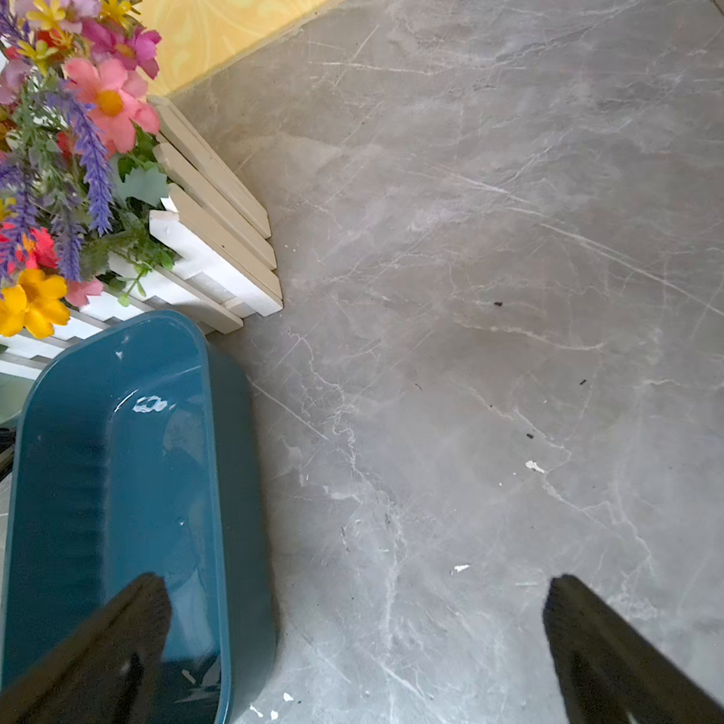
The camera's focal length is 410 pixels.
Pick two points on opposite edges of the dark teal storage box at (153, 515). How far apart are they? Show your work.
Real size ~ 17.5 cm
Endpoints: (11, 502), (262, 525)
Apparent size = sqrt((262 - 11)**2 + (525 - 502)**2) = 252 px
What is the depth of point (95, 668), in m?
0.075
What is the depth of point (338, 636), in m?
0.247
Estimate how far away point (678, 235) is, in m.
0.238
